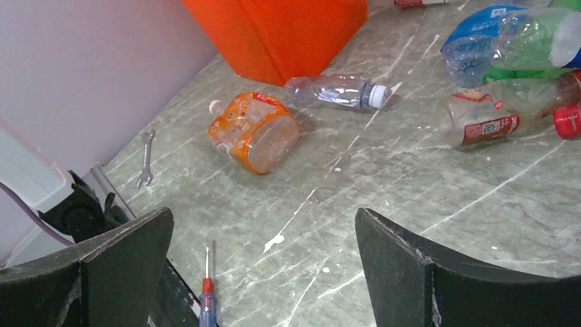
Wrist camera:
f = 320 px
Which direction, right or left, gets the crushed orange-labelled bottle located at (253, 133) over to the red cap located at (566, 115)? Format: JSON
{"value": "right"}
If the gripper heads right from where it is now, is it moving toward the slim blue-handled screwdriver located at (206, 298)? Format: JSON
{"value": false}
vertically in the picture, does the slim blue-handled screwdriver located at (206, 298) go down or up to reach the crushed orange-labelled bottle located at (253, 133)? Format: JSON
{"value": "up"}
